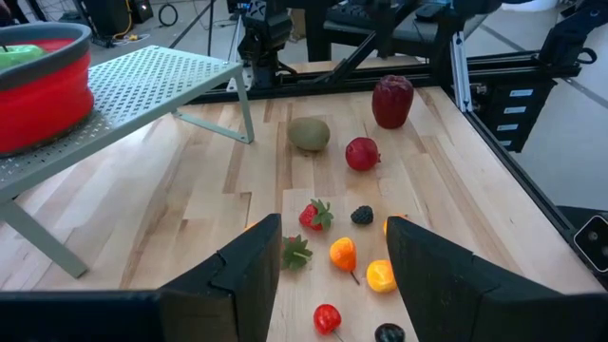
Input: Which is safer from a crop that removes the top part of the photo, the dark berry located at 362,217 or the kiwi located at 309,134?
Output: the dark berry
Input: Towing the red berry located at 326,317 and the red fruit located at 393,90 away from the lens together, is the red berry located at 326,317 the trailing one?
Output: yes
